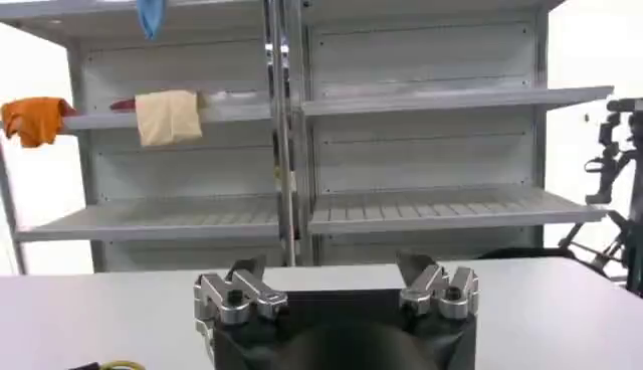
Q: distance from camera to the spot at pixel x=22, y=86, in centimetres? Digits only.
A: 163.7
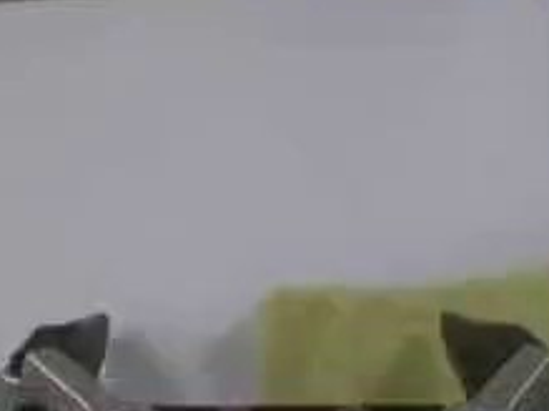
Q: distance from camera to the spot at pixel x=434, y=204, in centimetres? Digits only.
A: 28.0
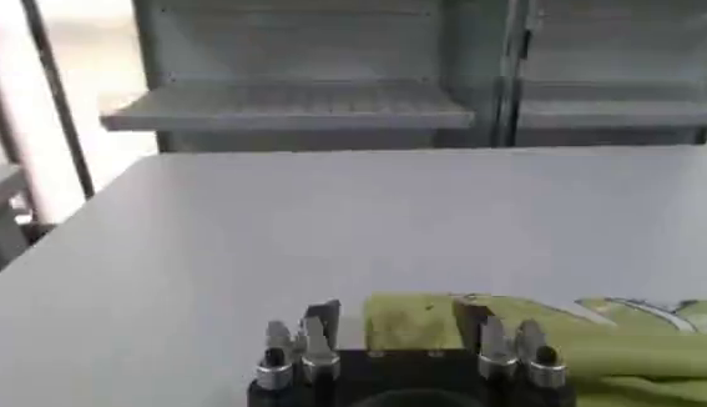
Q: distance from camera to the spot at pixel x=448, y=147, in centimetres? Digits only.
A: 127.1
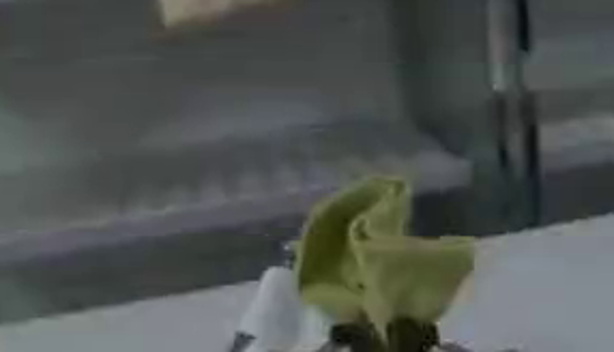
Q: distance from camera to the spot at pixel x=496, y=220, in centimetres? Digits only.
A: 101.6
